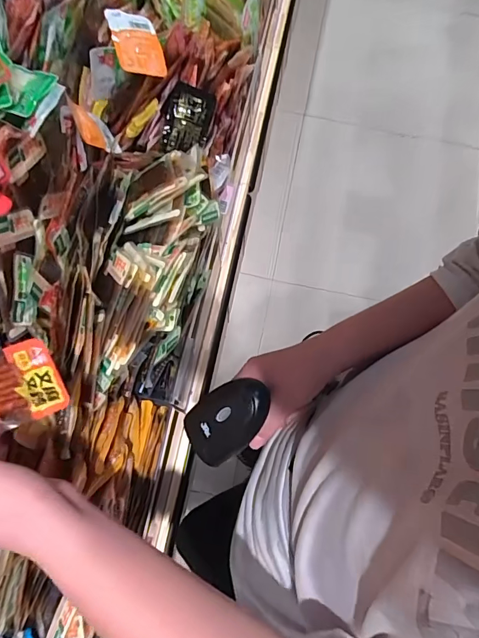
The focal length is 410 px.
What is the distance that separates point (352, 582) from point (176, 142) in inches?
25.20

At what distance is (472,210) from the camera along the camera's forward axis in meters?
1.995

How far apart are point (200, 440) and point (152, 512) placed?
39.9 cm

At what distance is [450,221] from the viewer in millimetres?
2009

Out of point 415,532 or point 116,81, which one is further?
point 116,81

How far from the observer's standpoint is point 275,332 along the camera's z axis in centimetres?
160.1

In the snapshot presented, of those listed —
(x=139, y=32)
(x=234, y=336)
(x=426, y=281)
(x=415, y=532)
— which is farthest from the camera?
(x=234, y=336)

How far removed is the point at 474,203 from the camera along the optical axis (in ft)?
6.515

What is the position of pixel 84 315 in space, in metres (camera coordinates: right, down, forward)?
(-0.193, -0.005, 0.518)

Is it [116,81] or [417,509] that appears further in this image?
[116,81]

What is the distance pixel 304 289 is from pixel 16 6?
4.206 ft

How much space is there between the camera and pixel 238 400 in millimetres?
403

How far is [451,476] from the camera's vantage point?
0.821ft

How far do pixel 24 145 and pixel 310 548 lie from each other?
22.17 inches

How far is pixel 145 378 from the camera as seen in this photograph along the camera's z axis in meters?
0.555

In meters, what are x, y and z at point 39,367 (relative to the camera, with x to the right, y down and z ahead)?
(-0.190, 0.046, 0.396)

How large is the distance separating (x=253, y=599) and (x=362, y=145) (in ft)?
6.063

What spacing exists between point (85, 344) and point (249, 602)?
376mm

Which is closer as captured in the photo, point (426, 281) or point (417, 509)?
point (417, 509)

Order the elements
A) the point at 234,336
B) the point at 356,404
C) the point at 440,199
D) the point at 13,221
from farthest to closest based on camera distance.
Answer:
the point at 440,199 > the point at 234,336 > the point at 13,221 > the point at 356,404

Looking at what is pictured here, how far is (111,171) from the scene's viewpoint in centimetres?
61.6

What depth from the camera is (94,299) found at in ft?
1.726

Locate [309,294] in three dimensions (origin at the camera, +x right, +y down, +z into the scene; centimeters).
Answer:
(28.0, -9.7, 163.4)
